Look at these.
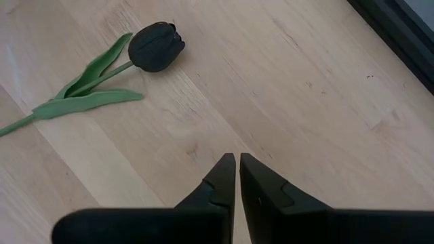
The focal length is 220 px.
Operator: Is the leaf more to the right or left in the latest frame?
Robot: left
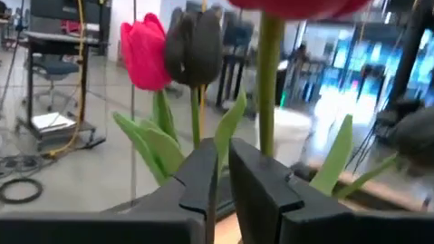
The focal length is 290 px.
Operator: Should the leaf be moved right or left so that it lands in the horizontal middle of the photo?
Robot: left
